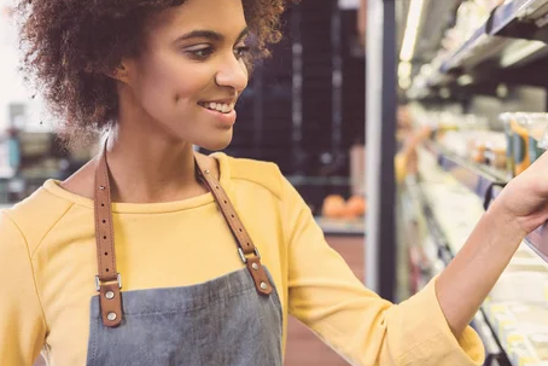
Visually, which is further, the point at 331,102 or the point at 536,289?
the point at 331,102

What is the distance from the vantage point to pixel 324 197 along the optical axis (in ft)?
18.3

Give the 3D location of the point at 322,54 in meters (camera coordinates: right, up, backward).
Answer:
(0.43, 1.13, -6.15)

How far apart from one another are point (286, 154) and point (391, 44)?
10.9 feet

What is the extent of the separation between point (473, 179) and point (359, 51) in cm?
455

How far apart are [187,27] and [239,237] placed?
38 cm

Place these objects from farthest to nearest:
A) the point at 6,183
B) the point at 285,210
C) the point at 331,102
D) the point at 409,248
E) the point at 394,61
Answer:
the point at 331,102, the point at 6,183, the point at 409,248, the point at 394,61, the point at 285,210

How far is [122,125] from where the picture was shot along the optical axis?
49.9 inches

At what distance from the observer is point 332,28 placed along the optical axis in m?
6.12

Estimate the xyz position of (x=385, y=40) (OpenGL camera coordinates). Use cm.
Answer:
(48, 62, -301)

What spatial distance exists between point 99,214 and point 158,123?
18cm

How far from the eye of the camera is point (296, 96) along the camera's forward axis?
6.17 m

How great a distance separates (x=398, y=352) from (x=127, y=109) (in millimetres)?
627

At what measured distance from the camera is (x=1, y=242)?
1116mm

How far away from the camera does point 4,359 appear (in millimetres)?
1092

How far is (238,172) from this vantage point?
4.56 ft

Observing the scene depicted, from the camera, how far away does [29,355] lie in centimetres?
114

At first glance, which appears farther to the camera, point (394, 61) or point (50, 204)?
point (394, 61)

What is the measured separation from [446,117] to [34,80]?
4.34 m

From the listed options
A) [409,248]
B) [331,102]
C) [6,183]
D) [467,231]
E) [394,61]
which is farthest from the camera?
[331,102]

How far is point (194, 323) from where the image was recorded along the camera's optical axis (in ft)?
3.80

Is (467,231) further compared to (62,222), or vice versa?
(467,231)

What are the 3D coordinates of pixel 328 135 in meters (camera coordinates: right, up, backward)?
(0.49, 0.42, -6.25)
